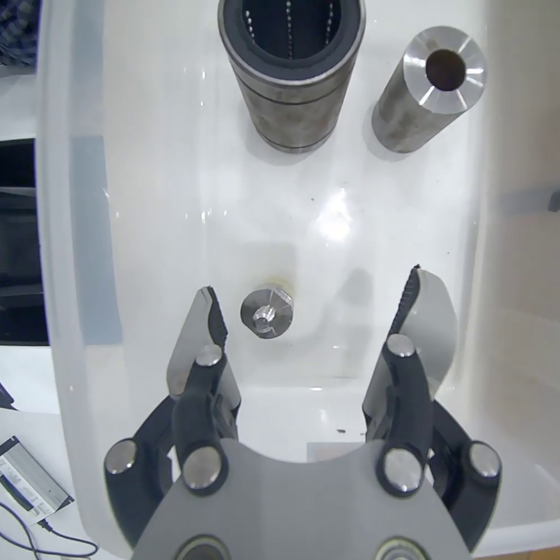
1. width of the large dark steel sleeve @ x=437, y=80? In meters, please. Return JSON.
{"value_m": 0.036}
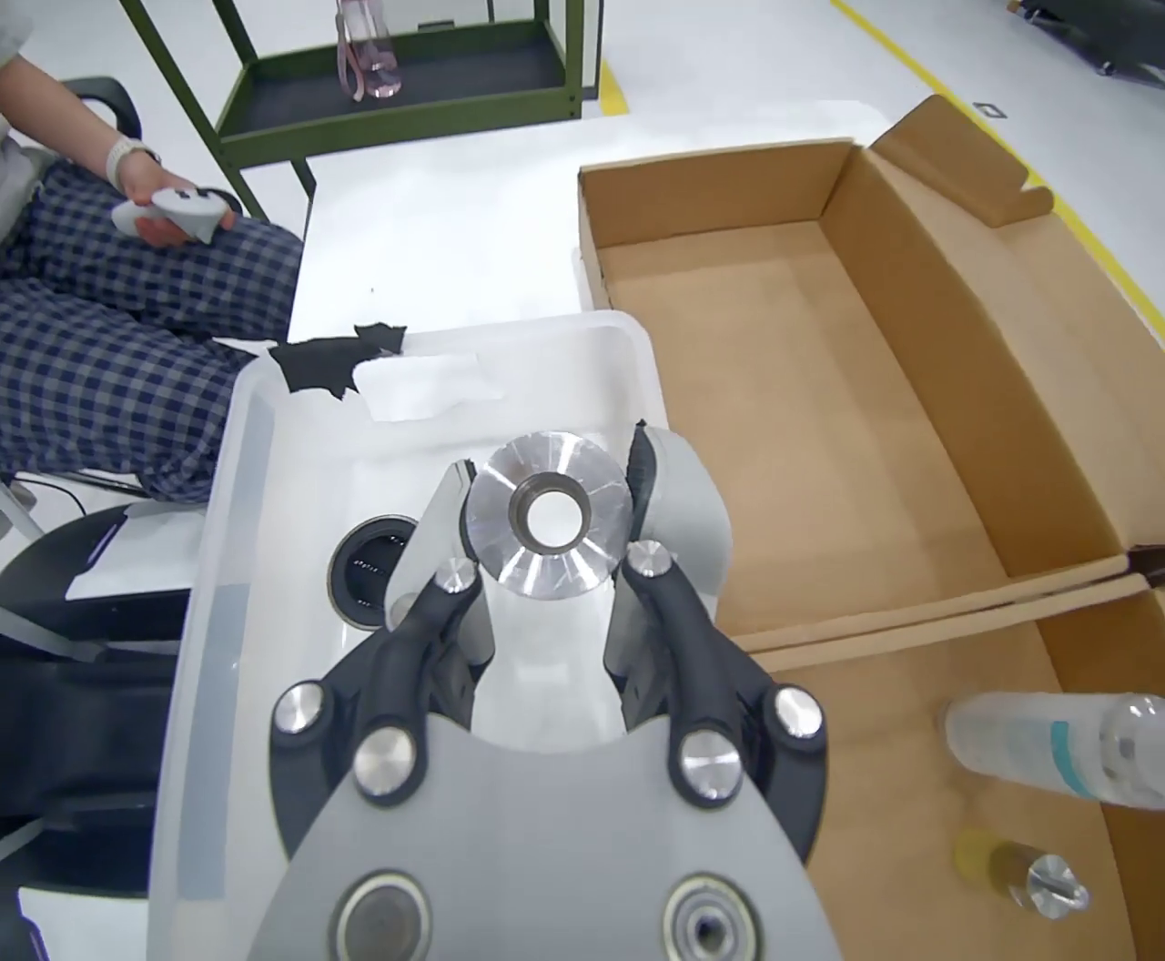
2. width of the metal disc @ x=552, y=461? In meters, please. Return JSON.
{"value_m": 0.041}
